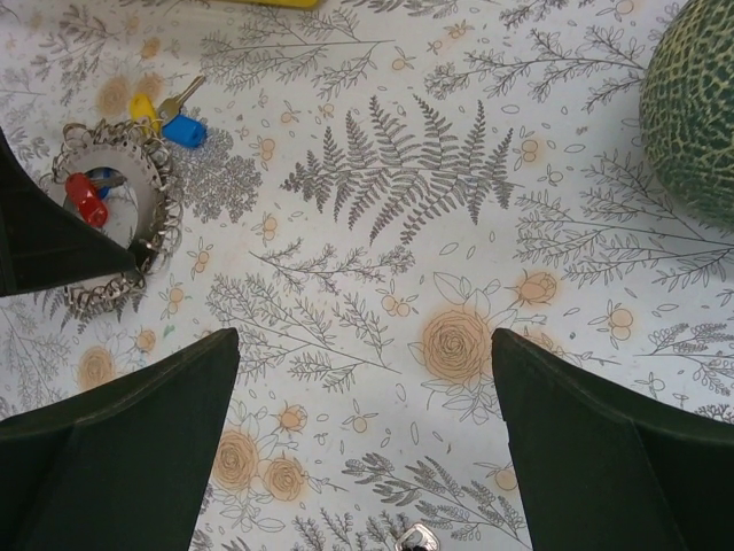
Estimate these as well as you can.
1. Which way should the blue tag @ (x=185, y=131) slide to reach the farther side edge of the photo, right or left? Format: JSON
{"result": "right"}
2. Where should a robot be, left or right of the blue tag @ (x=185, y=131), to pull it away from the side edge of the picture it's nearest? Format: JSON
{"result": "right"}
